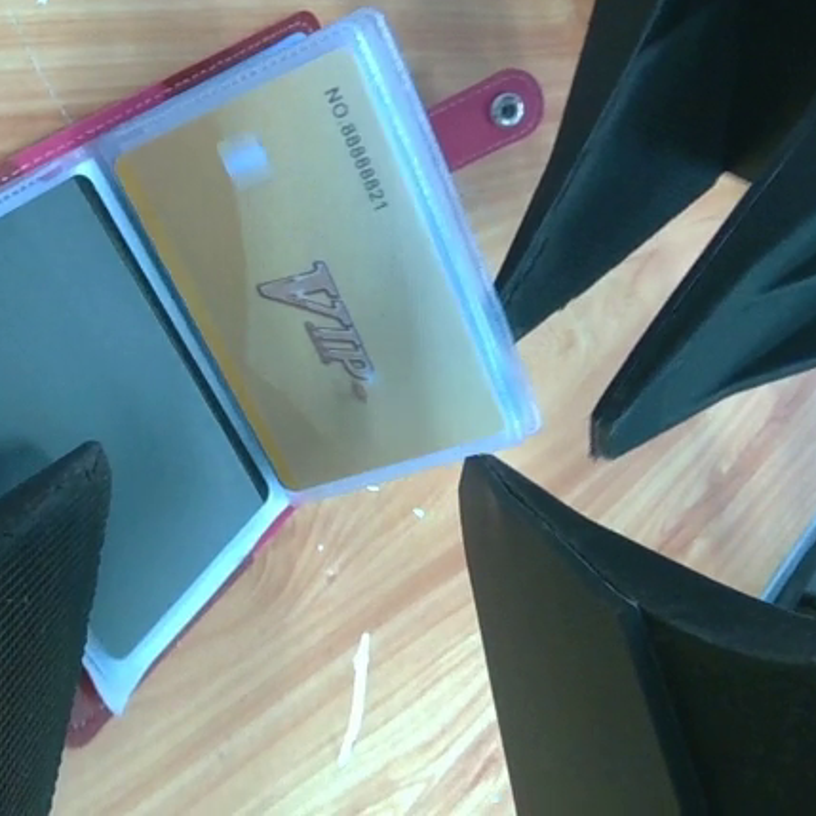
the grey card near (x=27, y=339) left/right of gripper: Left
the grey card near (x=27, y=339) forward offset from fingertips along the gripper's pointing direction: 1.9 centimeters
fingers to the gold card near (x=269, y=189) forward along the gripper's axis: 4.7 centimeters
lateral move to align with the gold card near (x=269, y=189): Left by 0.5 centimeters
